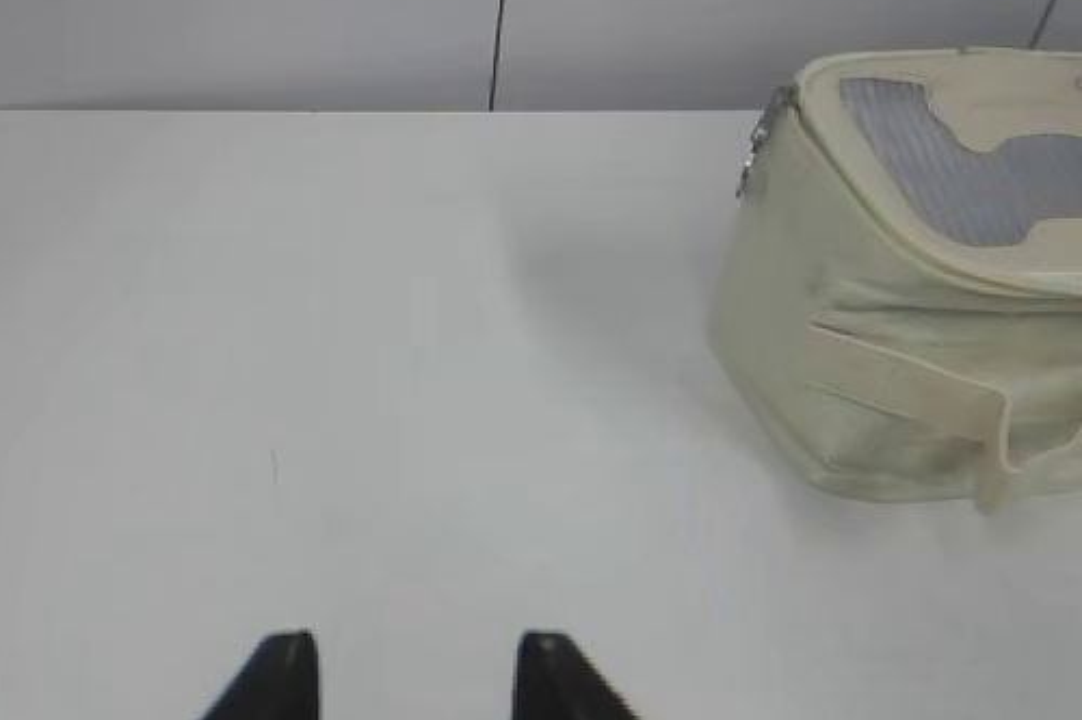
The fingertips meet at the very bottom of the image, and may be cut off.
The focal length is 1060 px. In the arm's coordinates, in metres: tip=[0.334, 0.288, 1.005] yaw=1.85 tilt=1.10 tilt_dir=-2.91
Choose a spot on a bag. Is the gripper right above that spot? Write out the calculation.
Bag: at (909, 342)
Spot straight below the gripper: below the picture
Offset right in the picture ≈ 0.165 m
Offset up in the picture ≈ 0.185 m
Picture right, in the arm's axes = (cos(yaw), sin(yaw)) = (cos(1.85), sin(1.85)) = (-0.276, 0.961)
Picture up, in the arm's axes = (-sin(yaw), cos(yaw)) = (-0.961, -0.276)
Move = offset right · picture right + offset up · picture up = 0.165 · (-0.276, 0.961) + 0.185 · (-0.961, -0.276) = (-0.223, 0.108) m
Goal = tip + move = (0.334, 0.288) + (-0.223, 0.108) = (0.111, 0.396) m
Distance to move = √((-0.223)² + 0.108²) = 0.248 m
Lined up (within 0.02 m)? 0.248 ≥ 0.02, so no
